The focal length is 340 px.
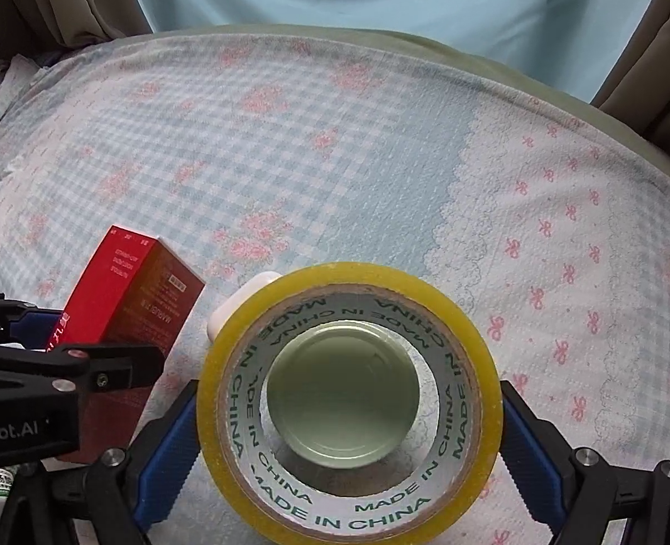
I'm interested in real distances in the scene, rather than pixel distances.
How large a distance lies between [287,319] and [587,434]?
195 mm

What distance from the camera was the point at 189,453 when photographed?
8.7 centimetres

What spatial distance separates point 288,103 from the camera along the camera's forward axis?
290 mm

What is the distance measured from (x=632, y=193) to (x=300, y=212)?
310 millimetres

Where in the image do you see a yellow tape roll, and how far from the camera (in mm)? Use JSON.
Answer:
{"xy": [350, 411], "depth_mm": 141}

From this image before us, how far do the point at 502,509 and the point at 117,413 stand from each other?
0.20m

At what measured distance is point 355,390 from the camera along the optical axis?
14.5 cm

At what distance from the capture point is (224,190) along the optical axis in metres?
0.25

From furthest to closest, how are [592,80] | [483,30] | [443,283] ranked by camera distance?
[483,30] > [592,80] > [443,283]

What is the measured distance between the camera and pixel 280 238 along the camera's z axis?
22.4 cm

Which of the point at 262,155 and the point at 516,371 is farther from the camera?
the point at 262,155

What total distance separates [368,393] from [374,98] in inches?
10.16

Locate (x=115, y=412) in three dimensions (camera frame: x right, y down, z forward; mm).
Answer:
(-97, 59, 118)

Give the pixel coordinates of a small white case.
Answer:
(231, 306)

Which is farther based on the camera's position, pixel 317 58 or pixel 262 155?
pixel 317 58

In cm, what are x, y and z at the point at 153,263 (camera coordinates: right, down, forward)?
(-7.3, -0.4, 12.5)

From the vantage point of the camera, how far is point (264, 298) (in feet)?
0.34

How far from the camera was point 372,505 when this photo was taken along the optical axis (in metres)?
0.10

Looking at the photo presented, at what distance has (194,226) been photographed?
23.4 centimetres
